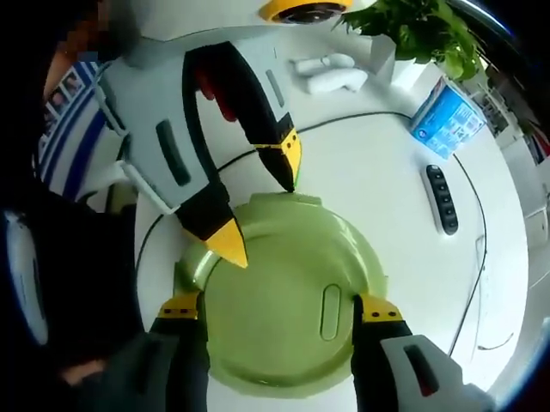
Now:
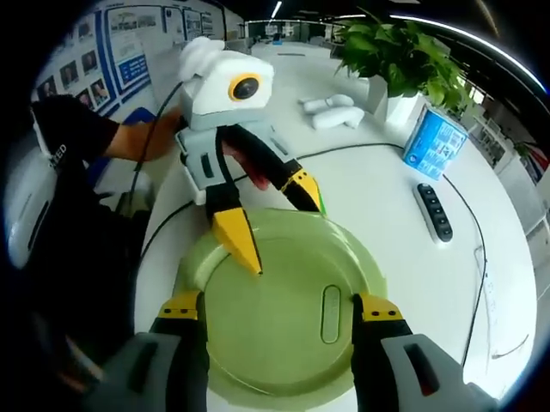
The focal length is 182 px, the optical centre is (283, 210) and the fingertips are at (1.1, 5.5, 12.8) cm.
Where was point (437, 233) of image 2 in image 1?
[442, 224]
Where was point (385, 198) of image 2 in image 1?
[391, 183]
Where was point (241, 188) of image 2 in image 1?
[228, 182]
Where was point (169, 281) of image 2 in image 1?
[170, 279]
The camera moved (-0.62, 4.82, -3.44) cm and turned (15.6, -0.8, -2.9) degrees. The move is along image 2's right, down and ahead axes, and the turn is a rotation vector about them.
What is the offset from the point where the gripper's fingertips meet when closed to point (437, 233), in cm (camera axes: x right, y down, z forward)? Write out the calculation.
Match in image 1: (442, 224)
Lens distortion: significant, but it mostly cancels in the depth
Corrected for the turn = (442, 224) rotated by (-15.6, 0.8, 2.9) degrees = (455, 286)
Shift in y = 286 − 233 = 53 px
Pixels from centre = 286 − 210 = 76 px
Depth = (focal length × move down − pixels from centre × move ahead) / shift = (182 × 4.82 − 76 × (-3.44)) / 53 = (877.24 − (-261.44)) / 53 = 1138.68 / 53 = 21.5 cm
Right of the camera ≈ 24.9 cm
Down from the camera ≈ 3.7 cm
Offset = (right, down, depth) − fingertips = (24.9, 3.7, 21.5) − (1.1, 5.5, 12.8) = (23.8, -1.8, 8.7) cm
If I closed now, would that point be between the fingertips? no
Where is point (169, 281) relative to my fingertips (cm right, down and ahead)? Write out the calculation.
Match in image 1: (170, 279)
Lens distortion: too large to triangulate
Depth ≈ 18.2 cm
Right of the camera ≈ -14.2 cm
Down from the camera ≈ 8.7 cm
Offset = (right, down, depth) − fingertips = (-14.2, 8.7, 18.2) − (1.1, 5.5, 12.8) = (-15.3, 3.2, 5.4) cm
If I closed now, would that point be between the fingertips? no
